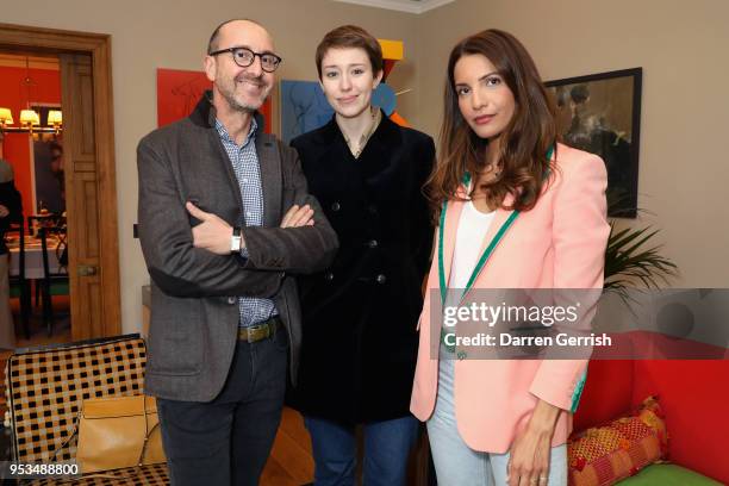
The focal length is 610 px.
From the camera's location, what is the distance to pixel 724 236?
276cm

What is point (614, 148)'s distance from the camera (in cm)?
323

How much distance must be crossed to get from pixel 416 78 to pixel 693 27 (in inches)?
91.8

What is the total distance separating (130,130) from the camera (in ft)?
12.7

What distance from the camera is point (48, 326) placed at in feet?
18.0

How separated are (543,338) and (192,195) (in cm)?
87

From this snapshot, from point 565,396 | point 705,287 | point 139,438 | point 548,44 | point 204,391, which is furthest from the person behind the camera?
point 548,44

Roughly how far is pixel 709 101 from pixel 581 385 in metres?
2.15

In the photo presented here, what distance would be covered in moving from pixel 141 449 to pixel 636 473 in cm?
169

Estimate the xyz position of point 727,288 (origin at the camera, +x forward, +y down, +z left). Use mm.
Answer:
(2777, 209, -1650)

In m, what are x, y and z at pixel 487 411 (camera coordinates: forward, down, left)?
(1.25, 0.35, -0.25)

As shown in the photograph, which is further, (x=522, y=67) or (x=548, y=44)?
(x=548, y=44)

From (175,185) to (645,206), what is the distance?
2519 millimetres

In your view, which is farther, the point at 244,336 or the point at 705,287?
the point at 705,287

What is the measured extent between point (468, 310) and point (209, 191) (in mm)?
682

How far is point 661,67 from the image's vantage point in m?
3.00

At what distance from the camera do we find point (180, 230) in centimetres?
141

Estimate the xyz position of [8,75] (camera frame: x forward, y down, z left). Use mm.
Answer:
(7531, -2064, 4385)

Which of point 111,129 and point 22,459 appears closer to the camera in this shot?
point 22,459

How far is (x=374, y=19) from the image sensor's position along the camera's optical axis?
183 inches

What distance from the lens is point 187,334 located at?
4.75ft

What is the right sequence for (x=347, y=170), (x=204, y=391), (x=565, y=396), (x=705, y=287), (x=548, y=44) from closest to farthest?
(x=565, y=396), (x=204, y=391), (x=347, y=170), (x=705, y=287), (x=548, y=44)

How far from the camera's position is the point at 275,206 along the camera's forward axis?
5.26ft
